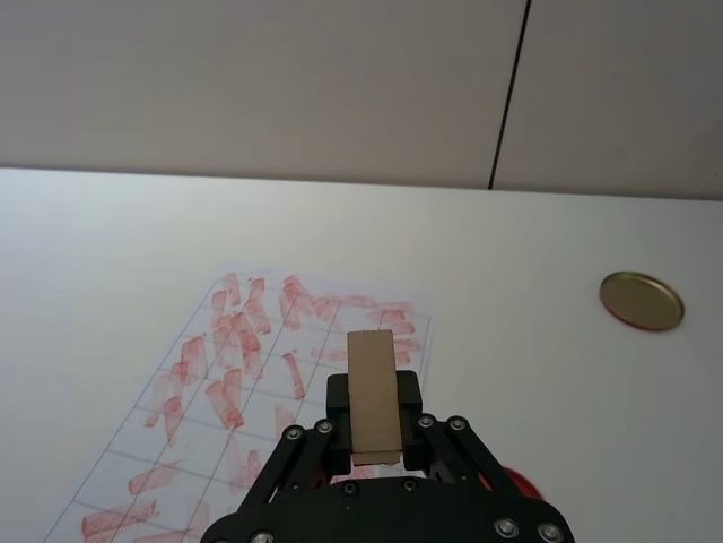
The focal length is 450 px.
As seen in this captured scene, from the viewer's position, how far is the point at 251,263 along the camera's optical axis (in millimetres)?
418

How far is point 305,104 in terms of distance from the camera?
0.453 meters

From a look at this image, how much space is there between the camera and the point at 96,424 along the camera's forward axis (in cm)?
31.1

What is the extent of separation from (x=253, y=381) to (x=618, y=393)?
27.0 centimetres

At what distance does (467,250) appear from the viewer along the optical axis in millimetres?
426

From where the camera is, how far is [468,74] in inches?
16.42

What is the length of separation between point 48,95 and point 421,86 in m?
0.396

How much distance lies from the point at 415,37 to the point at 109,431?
1.325 ft

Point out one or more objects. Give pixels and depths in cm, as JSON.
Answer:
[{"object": "block", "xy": [373, 390], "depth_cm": 16.0}]

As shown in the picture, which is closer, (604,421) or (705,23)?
(604,421)

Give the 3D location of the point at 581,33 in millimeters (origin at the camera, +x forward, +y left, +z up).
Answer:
(384, -192, 207)

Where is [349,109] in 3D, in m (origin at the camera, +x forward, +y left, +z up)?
(0.453, 0.011, 0.165)

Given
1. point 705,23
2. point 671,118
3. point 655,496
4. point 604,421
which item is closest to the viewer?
point 655,496

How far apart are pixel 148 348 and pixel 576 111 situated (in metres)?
0.446

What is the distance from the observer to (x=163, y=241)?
0.440 metres

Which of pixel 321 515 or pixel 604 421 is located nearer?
pixel 321 515

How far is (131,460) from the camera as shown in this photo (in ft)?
0.961

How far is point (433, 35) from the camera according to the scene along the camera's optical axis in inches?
15.63
